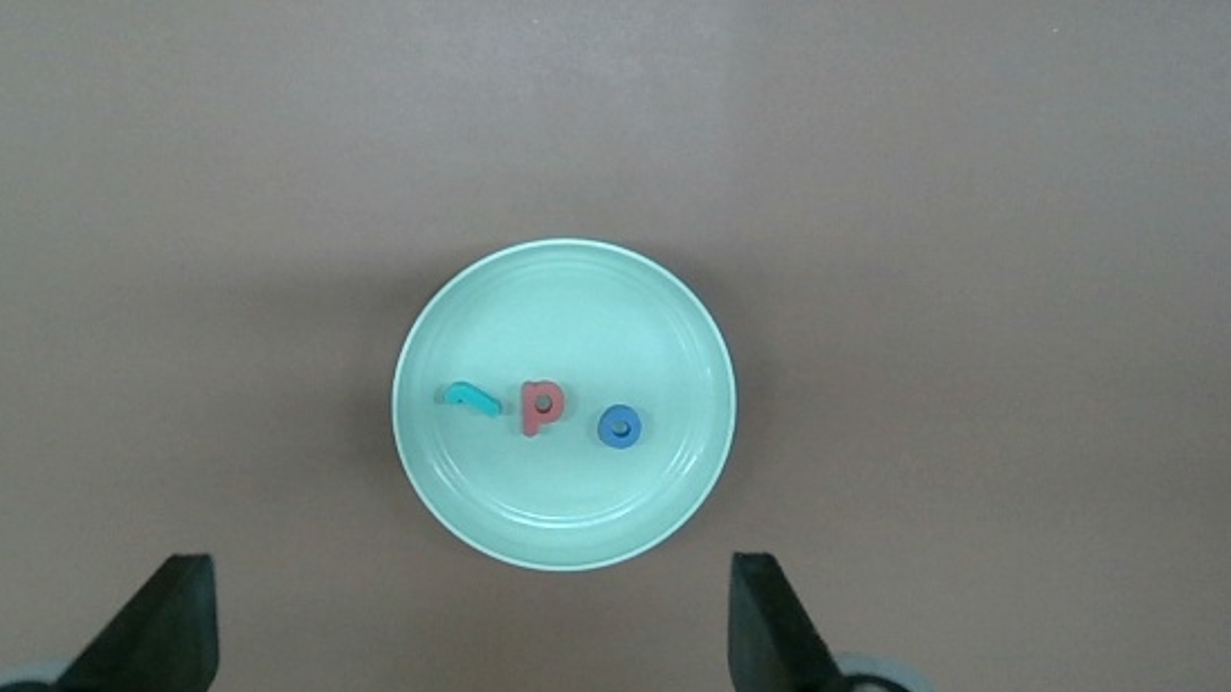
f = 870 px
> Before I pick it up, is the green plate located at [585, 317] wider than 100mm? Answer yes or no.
yes
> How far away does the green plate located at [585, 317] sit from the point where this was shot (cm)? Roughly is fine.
51
